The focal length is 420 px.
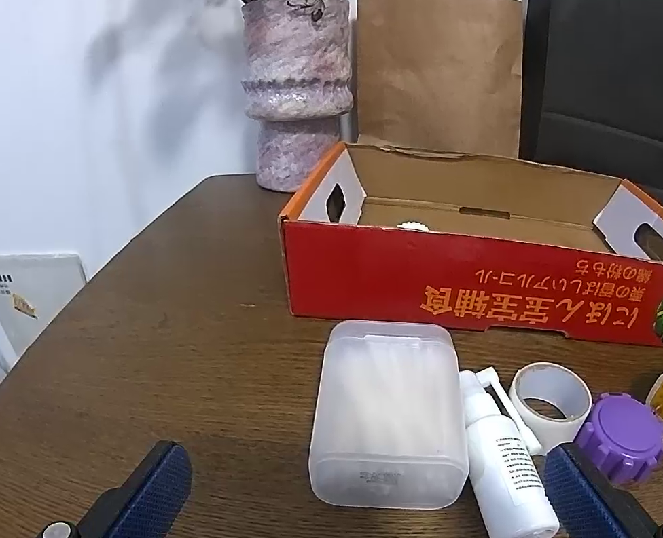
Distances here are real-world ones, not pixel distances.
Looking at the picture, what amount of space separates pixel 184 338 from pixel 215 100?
42.7 centimetres

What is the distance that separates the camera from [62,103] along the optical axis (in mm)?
584

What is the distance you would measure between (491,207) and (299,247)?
27.4 cm

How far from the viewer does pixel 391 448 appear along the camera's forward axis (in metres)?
0.142

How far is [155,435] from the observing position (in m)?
0.192

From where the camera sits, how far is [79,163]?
2.094 feet

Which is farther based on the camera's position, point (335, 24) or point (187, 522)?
point (335, 24)

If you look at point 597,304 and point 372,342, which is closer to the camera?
point 372,342

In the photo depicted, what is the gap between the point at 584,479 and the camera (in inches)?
2.84

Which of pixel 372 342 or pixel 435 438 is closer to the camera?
pixel 435 438

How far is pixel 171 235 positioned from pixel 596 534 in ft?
1.379

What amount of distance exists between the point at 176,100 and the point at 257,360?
1.612 feet

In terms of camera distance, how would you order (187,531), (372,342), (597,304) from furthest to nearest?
(597,304), (372,342), (187,531)

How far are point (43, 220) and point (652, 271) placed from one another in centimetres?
94.4

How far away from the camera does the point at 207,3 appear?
1.623 feet

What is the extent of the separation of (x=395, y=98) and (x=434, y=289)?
32.0cm

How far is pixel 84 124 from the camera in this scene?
601mm

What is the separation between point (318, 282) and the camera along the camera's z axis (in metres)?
0.260

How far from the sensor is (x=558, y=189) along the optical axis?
408 millimetres

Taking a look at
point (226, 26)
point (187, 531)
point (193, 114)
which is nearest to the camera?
point (187, 531)

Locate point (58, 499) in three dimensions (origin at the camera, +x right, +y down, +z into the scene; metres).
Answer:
(-0.140, 0.108, 0.152)

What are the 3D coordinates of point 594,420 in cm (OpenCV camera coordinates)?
(13.1, 7.2, 16.8)

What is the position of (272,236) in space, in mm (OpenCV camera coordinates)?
(-56, -32, 396)
